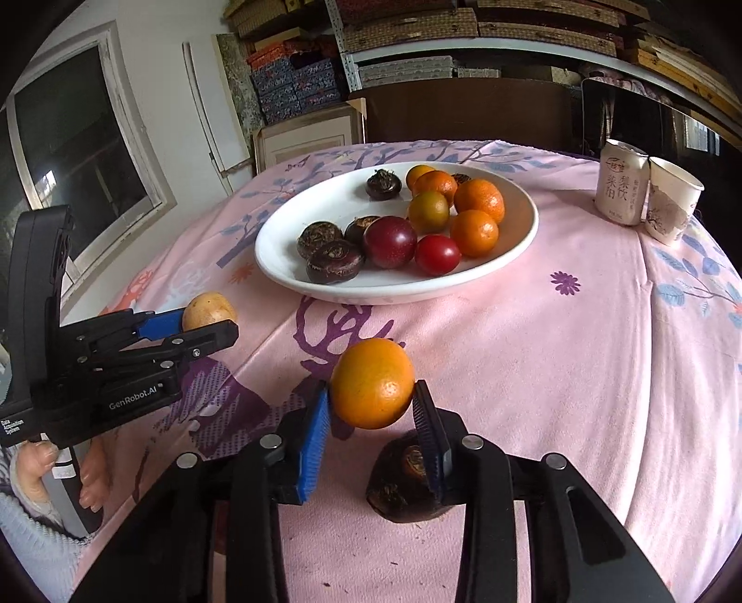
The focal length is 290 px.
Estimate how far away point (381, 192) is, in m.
0.307
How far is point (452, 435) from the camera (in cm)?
7.9
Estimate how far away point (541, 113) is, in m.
0.688
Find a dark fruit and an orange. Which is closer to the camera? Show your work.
Dark fruit: pixel (390, 239), depth ≈ 19.3 cm
Orange: pixel (372, 381), depth ≈ 10.9 cm
Depths: 10.9 < 19.3
Answer: orange
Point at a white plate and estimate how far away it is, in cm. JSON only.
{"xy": [338, 200], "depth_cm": 32.2}
